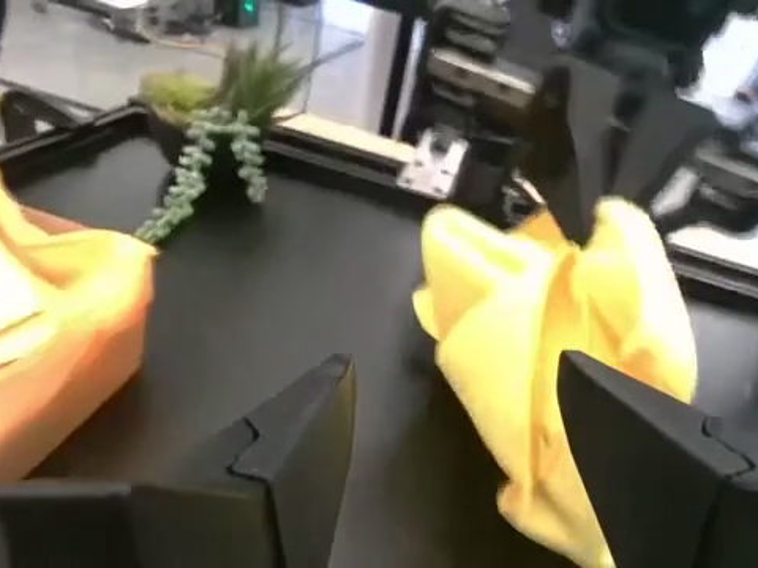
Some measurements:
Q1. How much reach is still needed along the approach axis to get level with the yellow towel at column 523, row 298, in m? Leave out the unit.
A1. 0.077

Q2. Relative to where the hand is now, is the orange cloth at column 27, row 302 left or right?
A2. left

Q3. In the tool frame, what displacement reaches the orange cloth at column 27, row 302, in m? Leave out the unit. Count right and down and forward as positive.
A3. -0.180, 0.026, 0.109

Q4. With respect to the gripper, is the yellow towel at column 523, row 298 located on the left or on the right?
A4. right

